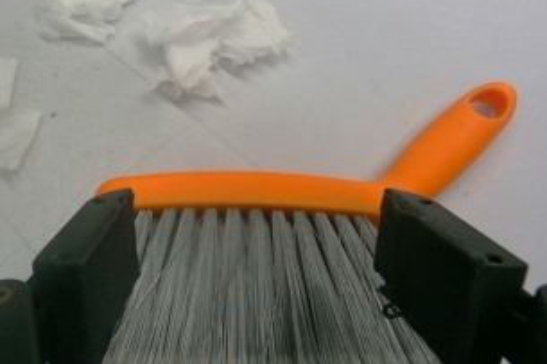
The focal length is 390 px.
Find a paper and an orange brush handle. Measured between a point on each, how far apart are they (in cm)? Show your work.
Paper: pixel (205, 29), depth ≈ 19.9 cm
Orange brush handle: pixel (456, 137), depth ≈ 16.9 cm
Gap in the image plane ≈ 12.6 cm
Depth gap = 19.9 - 16.9 = 3.0 cm
Distance = √(gap in the image plane² + depth gap²) = √(12.6² + 3.0²) = 13.0 cm
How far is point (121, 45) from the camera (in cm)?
21.2
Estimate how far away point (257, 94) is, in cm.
19.7
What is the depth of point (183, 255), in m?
0.120
